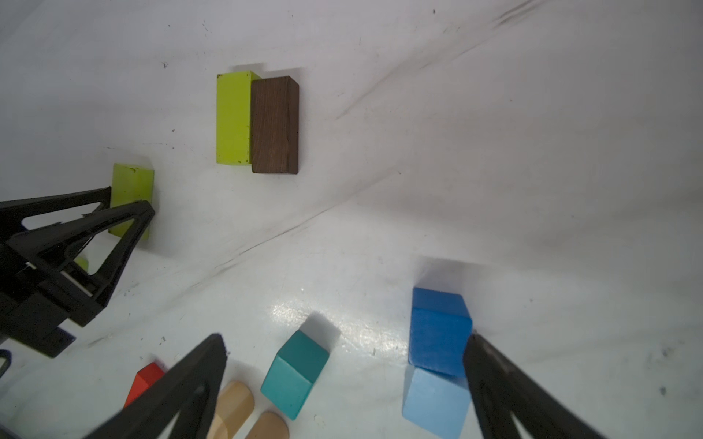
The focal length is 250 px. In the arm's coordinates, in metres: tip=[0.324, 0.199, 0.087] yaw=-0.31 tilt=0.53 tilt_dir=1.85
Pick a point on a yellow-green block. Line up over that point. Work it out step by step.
Yellow-green block: pixel (233, 136)
Spot straight below the gripper: (375, 284)
Offset right in the picture ≈ -0.099 m
Offset up in the picture ≈ 0.095 m
Picture right, in the arm's axes = (cos(yaw), sin(yaw)) = (cos(-0.31), sin(-0.31)) = (0.952, -0.305)
Picture up, in the arm's axes = (-sin(yaw), cos(yaw)) = (0.305, 0.952)
Move = offset right × picture right + offset up × picture up = -0.099 × (0.952, -0.305) + 0.095 × (0.305, 0.952) = (-0.065, 0.121) m
New position = tip + move = (0.324, 0.199) + (-0.065, 0.121) = (0.259, 0.320) m
Length of the move = √((-0.065)² + 0.121²) = 0.137 m
Already lined up (within 0.02 m)? 0.137 ≥ 0.02, so no
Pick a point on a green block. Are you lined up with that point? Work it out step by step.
Green block: pixel (301, 357)
Spot straight below the gripper: (375, 284)
Offset right in the picture ≈ -0.046 m
Offset up in the picture ≈ -0.046 m
Picture right, in the arm's axes = (cos(yaw), sin(yaw)) = (cos(-0.31), sin(-0.31)) = (0.952, -0.305)
Picture up, in the arm's axes = (-sin(yaw), cos(yaw)) = (0.305, 0.952)
Move = offset right × picture right + offset up × picture up = -0.046 × (0.952, -0.305) + (-0.046) × (0.305, 0.952) = (-0.058, -0.030) m
New position = tip + move = (0.324, 0.199) + (-0.058, -0.030) = (0.266, 0.169) m
Length of the move = √((-0.058)² + (-0.030)²) = 0.065 m
Lined up (within 0.02 m)? 0.065 ≥ 0.02, so no
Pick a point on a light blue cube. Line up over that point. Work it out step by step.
Light blue cube: pixel (435, 395)
Spot straight below the gripper: (375, 284)
Offset right in the picture ≈ 0.038 m
Offset up in the picture ≈ -0.043 m
Picture right, in the arm's axes = (cos(yaw), sin(yaw)) = (cos(-0.31), sin(-0.31)) = (0.952, -0.305)
Picture up, in the arm's axes = (-sin(yaw), cos(yaw)) = (0.305, 0.952)
Move = offset right × picture right + offset up × picture up = 0.038 × (0.952, -0.305) + (-0.043) × (0.305, 0.952) = (0.023, -0.053) m
New position = tip + move = (0.324, 0.199) + (0.023, -0.053) = (0.347, 0.146) m
Length of the move = √(0.023² + (-0.053)²) = 0.058 m
Already lined up (within 0.02 m)? 0.058 ≥ 0.02, so no
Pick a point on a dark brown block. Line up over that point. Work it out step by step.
Dark brown block: pixel (274, 92)
Spot straight below the gripper: (375, 284)
Offset right in the picture ≈ -0.065 m
Offset up in the picture ≈ 0.120 m
Picture right, in the arm's axes = (cos(yaw), sin(yaw)) = (cos(-0.31), sin(-0.31)) = (0.952, -0.305)
Picture up, in the arm's axes = (-sin(yaw), cos(yaw)) = (0.305, 0.952)
Move = offset right × picture right + offset up × picture up = -0.065 × (0.952, -0.305) + 0.120 × (0.305, 0.952) = (-0.025, 0.134) m
New position = tip + move = (0.324, 0.199) + (-0.025, 0.134) = (0.299, 0.333) m
Length of the move = √((-0.025)² + 0.134²) = 0.136 m
Already lined up (within 0.02 m)? 0.136 ≥ 0.02, so no
